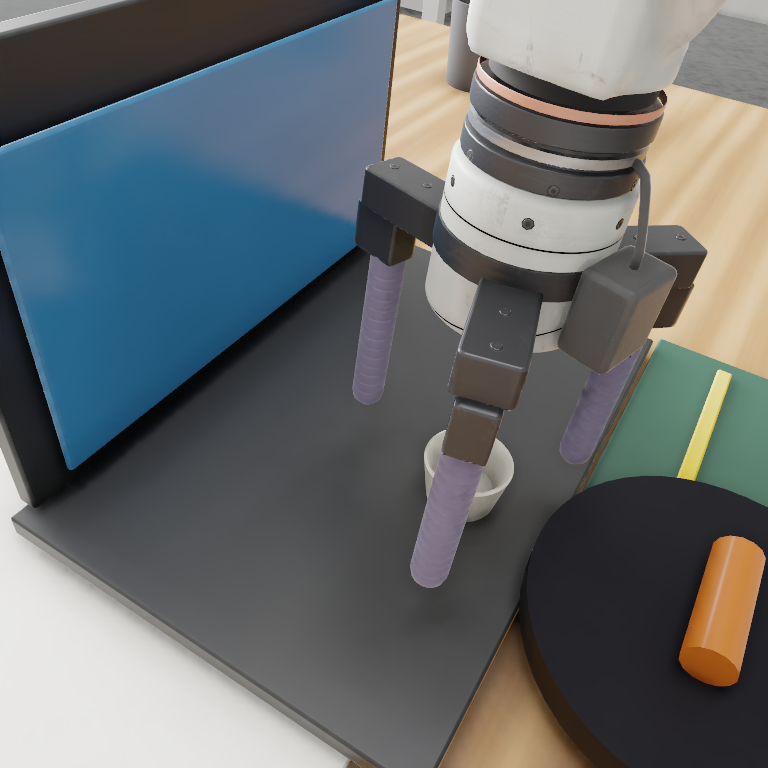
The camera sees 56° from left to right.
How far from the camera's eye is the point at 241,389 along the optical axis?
1.463ft

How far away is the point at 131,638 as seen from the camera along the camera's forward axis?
34.0 cm

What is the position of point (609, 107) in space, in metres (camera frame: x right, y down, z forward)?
(0.068, -0.083, 0.215)

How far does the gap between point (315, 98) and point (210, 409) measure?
193mm

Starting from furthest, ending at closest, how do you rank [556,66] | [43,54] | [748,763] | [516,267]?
[748,763]
[43,54]
[516,267]
[556,66]

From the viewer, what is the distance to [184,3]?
0.314 meters

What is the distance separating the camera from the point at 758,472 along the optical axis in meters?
0.443

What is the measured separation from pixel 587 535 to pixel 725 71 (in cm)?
379.7

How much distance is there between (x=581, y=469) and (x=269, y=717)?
221 mm

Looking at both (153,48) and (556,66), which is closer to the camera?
(556,66)

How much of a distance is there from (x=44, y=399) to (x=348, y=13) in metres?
0.280

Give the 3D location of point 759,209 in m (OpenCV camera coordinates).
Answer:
(0.382, -0.177, 0.731)

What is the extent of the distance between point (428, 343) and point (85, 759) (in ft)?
1.023

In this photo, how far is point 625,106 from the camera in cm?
21.7

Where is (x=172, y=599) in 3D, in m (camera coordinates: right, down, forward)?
(-0.100, 0.102, 0.339)

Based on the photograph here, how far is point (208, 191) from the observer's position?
36.9cm

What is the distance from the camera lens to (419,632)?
0.339 m

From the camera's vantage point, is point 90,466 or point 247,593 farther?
point 90,466

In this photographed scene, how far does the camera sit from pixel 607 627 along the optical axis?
1.079 ft

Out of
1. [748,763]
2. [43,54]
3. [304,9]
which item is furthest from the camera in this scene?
[304,9]

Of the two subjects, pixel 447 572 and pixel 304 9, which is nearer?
pixel 447 572

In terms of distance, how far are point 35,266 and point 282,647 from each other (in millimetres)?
196

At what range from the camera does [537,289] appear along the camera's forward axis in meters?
0.250
